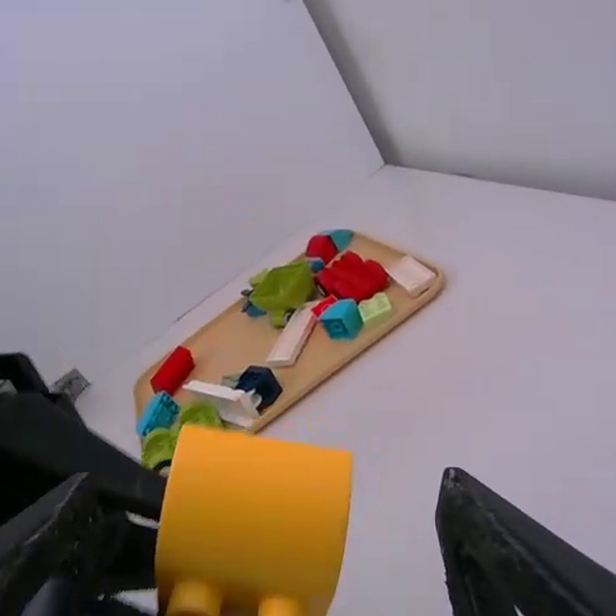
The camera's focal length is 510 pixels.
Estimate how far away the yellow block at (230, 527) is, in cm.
8.5
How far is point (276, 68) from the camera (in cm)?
78.1
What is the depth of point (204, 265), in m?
0.830
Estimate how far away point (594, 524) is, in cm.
27.8
